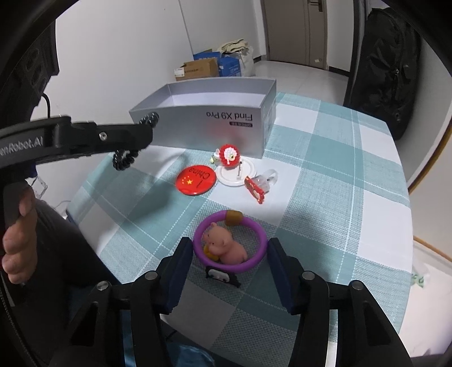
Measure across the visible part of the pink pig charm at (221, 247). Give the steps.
Actual size ≈ 1.7 cm
Edge pixels: (214, 255), (232, 238)
Size in the image = √((232 - 214)² + (255 - 238)²) = 25 px
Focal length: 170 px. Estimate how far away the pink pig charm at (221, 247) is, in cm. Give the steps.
Depth = focal length · actual size / size in the image = 170 · 1.7 / 25 = 11.6 cm
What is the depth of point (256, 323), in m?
0.096
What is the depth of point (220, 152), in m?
0.165
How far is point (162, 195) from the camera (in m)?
0.176
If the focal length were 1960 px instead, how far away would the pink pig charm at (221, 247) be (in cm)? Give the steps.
Depth = focal length · actual size / size in the image = 1960 · 1.7 / 25 = 133.3 cm
